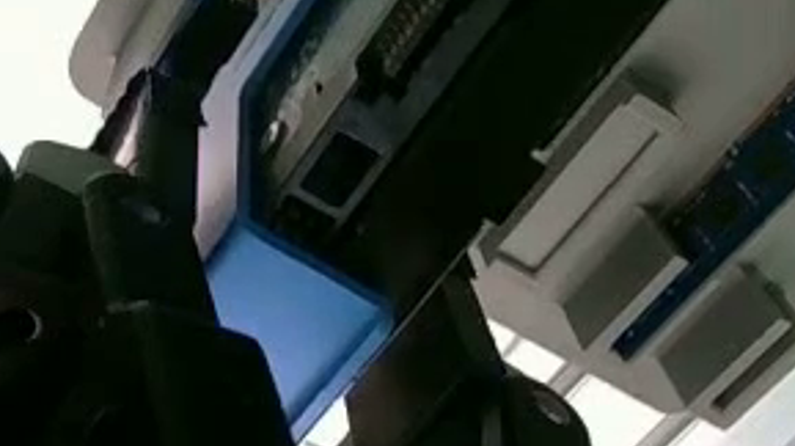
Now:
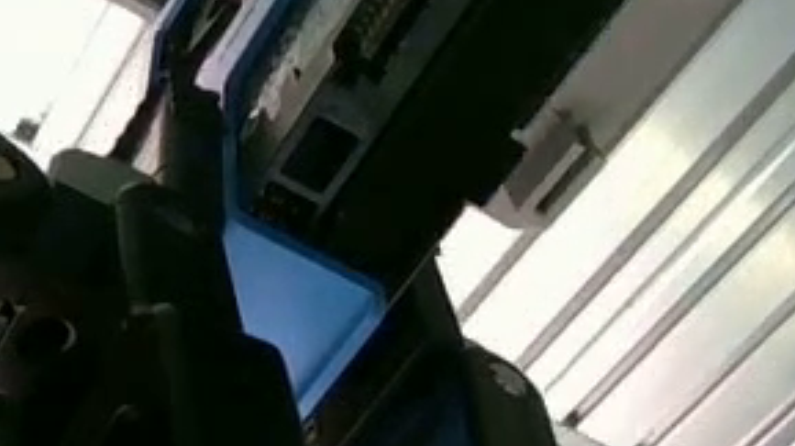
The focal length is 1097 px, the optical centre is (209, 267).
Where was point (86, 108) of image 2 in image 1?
hidden
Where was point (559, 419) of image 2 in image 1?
out of view
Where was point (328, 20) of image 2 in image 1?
moved
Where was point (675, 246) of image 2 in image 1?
out of view
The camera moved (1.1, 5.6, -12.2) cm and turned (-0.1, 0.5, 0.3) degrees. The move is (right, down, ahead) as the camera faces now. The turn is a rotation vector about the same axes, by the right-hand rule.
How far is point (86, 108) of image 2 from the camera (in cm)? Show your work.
In image 1: hidden, so can't triangulate
Depth ≈ 42.9 cm
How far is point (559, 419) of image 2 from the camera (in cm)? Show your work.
In image 1: out of view, so can't triangulate
Depth ≈ 50.4 cm
